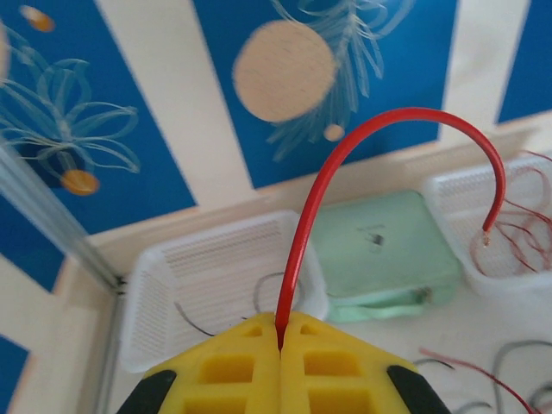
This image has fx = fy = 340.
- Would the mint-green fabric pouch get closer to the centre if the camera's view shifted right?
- Yes.
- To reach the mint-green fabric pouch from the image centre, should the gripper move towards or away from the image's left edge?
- Away from.
